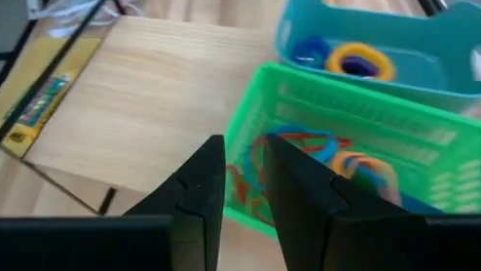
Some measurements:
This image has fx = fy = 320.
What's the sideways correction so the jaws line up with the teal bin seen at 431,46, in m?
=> Right 0.186 m.
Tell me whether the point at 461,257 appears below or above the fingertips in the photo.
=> Below.
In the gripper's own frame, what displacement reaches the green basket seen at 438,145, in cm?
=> Right 14.3 cm, down 5.2 cm, forward 9.9 cm.
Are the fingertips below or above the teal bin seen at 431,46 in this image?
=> Below.
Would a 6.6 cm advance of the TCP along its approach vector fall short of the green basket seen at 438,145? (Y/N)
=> Y.
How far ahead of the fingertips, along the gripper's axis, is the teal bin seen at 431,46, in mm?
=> 195 mm.
